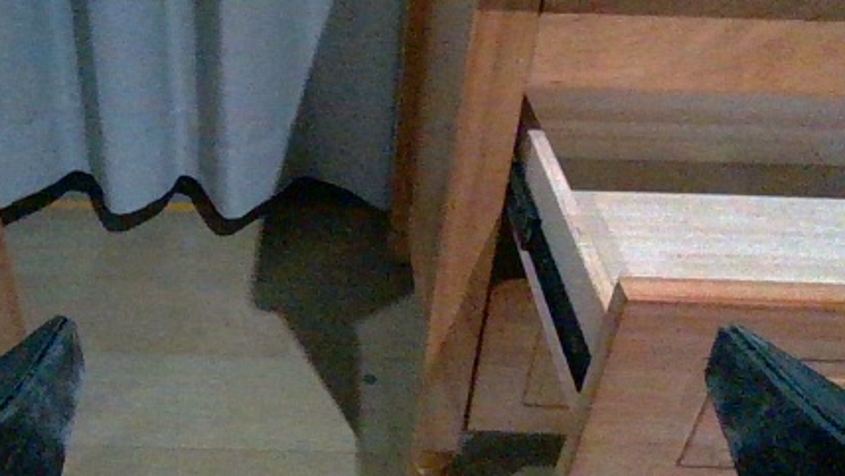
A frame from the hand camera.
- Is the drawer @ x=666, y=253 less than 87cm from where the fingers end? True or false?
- True.
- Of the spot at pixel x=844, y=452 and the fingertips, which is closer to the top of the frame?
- The fingertips.
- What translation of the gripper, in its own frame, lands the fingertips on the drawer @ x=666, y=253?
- Right by 18.6cm, down by 18.4cm, forward by 28.7cm.
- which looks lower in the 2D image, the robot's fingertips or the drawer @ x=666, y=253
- The robot's fingertips.
